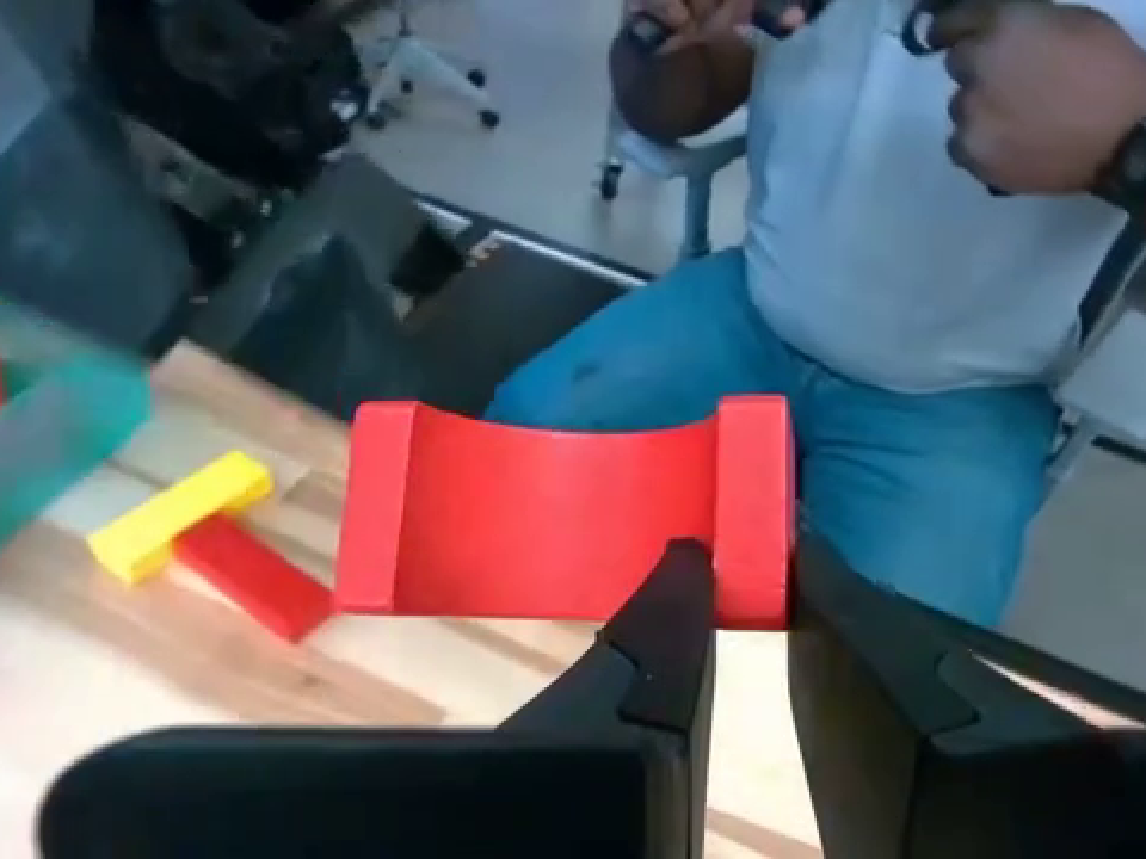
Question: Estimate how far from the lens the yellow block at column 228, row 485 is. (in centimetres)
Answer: 37.9 centimetres

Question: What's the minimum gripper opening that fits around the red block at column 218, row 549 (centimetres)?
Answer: 2.6 centimetres

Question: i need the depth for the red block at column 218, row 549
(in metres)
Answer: 0.353 metres

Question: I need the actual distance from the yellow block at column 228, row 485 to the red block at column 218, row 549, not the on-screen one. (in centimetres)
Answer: 3.9 centimetres

